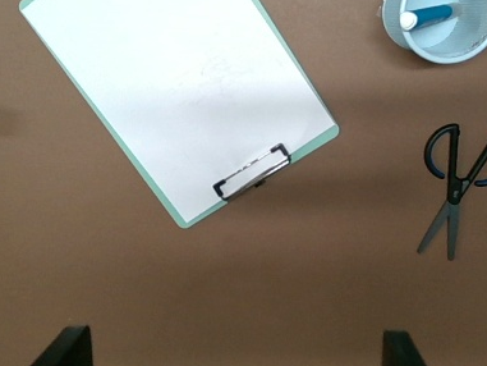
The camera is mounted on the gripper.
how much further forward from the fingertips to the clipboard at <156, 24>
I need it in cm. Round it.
around 39cm
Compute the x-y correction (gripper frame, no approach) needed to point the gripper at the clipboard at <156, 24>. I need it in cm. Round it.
11cm left; 16cm up
